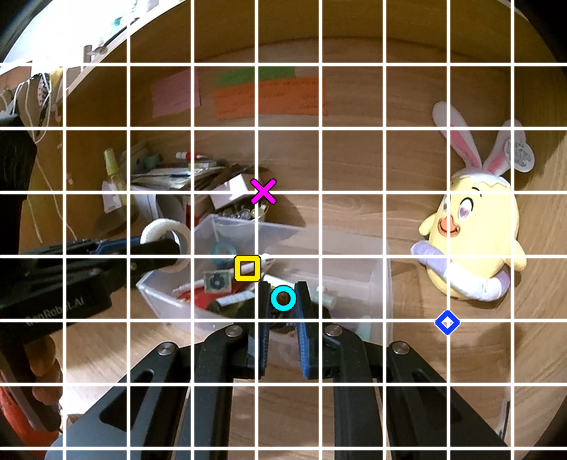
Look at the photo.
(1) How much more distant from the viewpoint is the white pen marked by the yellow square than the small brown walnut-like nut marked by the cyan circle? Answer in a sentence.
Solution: From the camera, the white pen marked by the yellow square is more distant than the small brown walnut-like nut marked by the cyan circle by 6.5 inches.
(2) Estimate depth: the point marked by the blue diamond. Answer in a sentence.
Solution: From where the picture was taken, the point marked by the blue diamond is about 8.3 inches away.
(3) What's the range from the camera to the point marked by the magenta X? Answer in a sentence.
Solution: Looking through the camera, the point marked by the magenta X is about 16.0 inches away.
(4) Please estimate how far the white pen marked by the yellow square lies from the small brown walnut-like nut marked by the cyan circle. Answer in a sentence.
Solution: From the white pen marked by the yellow square to the small brown walnut-like nut marked by the cyan circle it is 6.8 inches.
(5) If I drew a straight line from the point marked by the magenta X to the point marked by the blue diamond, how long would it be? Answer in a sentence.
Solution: The distance of the point marked by the magenta X from the point marked by the blue diamond is about 14.8 inches.
